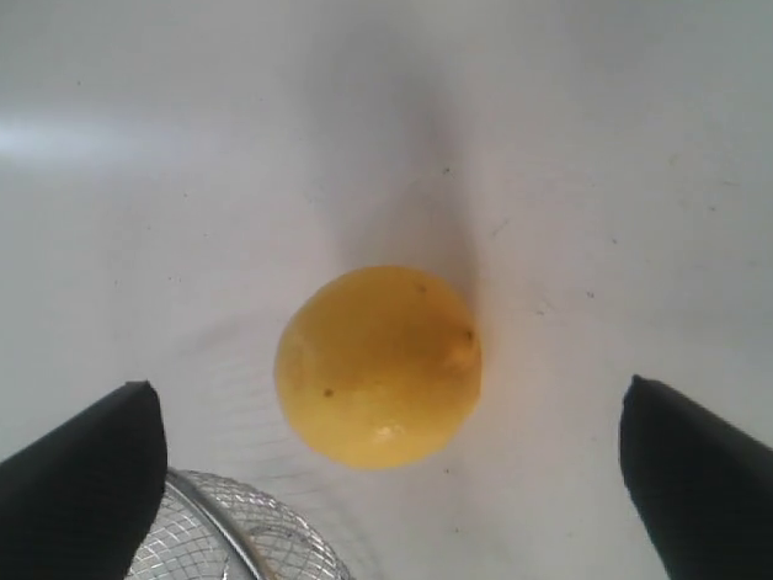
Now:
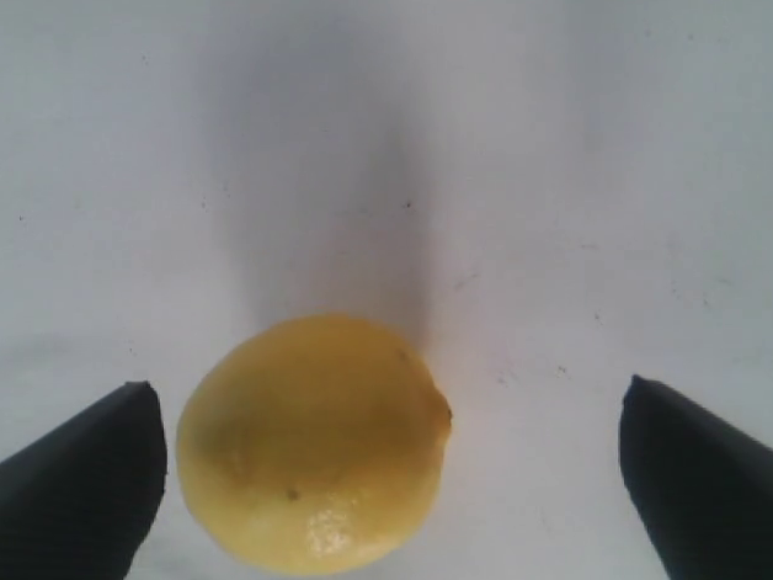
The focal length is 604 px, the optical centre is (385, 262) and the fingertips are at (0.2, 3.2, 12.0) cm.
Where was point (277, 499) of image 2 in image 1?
[320, 397]
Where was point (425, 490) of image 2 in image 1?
[440, 394]
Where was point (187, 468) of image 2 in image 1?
[279, 384]
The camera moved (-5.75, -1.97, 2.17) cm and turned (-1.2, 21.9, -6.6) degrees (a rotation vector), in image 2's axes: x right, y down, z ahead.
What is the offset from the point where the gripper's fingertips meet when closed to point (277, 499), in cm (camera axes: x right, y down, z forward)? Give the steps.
Same point in image 1: (320, 397)
Lens distortion: small
Corrected for the turn = (320, 397) rotated by (1.2, -21.9, 6.6) degrees = (47, 377)
Disparity in x = 47 - 277 = -230 px
Pixels from centre = 47 - 385 = -338 px
Depth = (focal length · move right - pixels from centre · move ahead) / disparity = (604 · (-5.75) - (-338) · 2.17) / (-230) = (-3473 - (-733.46)) / (-230) = -2739.54 / (-230) = 11.9 cm
Right of the camera = (x - centre x) · depth / focal length = (277 - 385) · 11.9 / 604 = -2.1 cm
Down from the camera = (y - centre y) · depth / focal length = (499 - 262) · 11.9 / 604 = 4.7 cm
From the fingertips = (right, down, depth) - fingertips = (-2.1, 4.7, 11.9) - (0.2, 3.2, 12.0) = (-2.3, 1.5, -0.1) cm
Between the fingers? maybe
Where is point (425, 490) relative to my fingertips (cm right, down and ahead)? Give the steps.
Same point in image 1: (440, 394)
Lens distortion: small
Corrected for the turn = (440, 394) rotated by (1.2, -21.9, 6.6) degrees = (189, 378)
Disparity in x = 189 - 425 = -236 px
Pixels from centre = 189 - 385 = -196 px
Depth = (focal length · move right - pixels from centre · move ahead) / disparity = (604 · (-5.75) - (-196) · 2.17) / (-236) = (-3473 - (-425.32)) / (-236) = -3047.68 / (-236) = 12.9 cm
Right of the camera = (x - centre x) · depth / focal length = (425 - 385) · 12.9 / 604 = 0.9 cm
Down from the camera = (y - centre y) · depth / focal length = (490 - 262) · 12.9 / 604 = 4.9 cm
From the fingertips = (right, down, depth) - fingertips = (0.9, 4.9, 12.9) - (0.2, 3.2, 12.0) = (0.7, 1.7, 0.9) cm
Between the fingers? no
